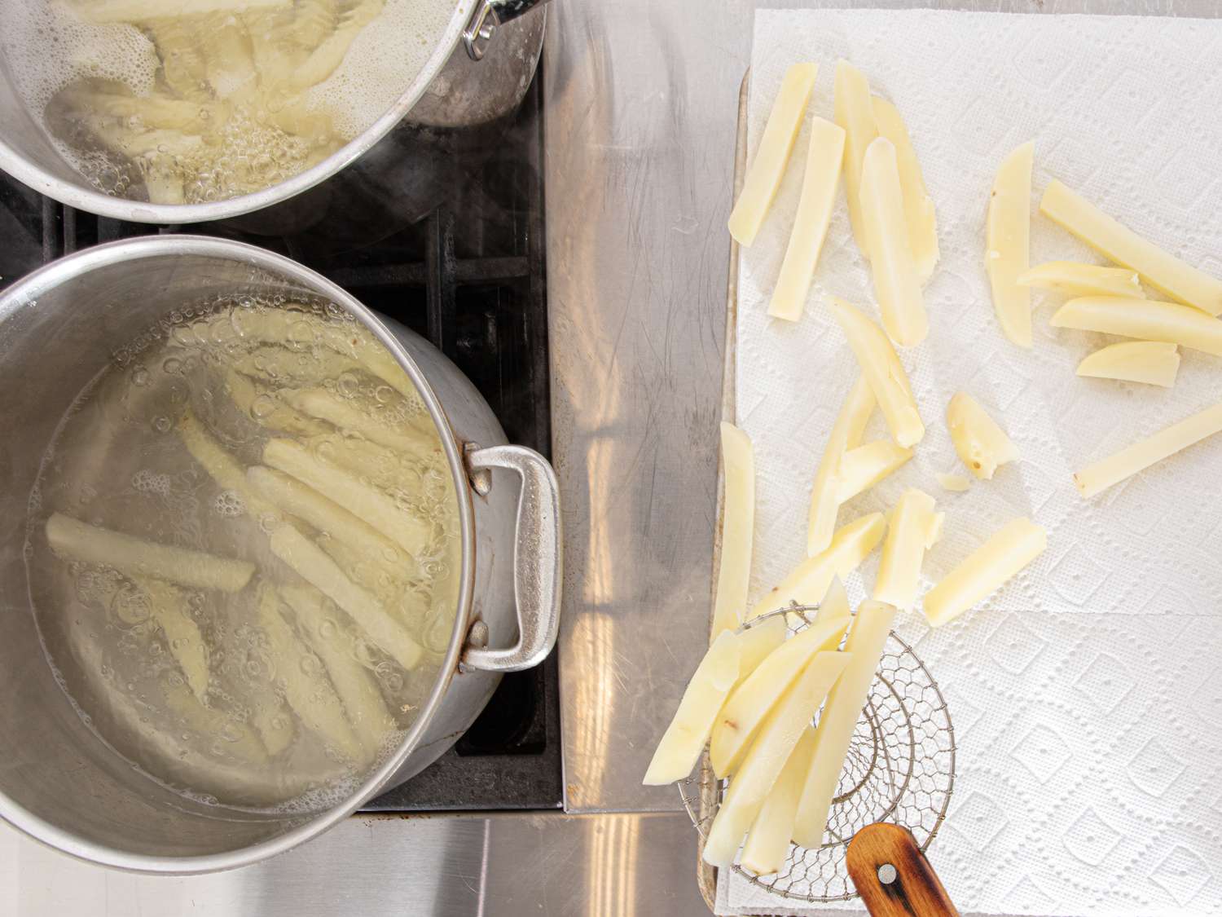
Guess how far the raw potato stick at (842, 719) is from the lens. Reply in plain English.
Maybe 54.9cm.
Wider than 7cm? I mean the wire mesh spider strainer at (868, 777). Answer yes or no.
yes
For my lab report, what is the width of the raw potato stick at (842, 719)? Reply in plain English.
Best guess: 1.6cm.
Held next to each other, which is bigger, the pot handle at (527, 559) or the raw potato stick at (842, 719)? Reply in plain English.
In real life, the raw potato stick.
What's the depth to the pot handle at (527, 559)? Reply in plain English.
Around 53.8cm.
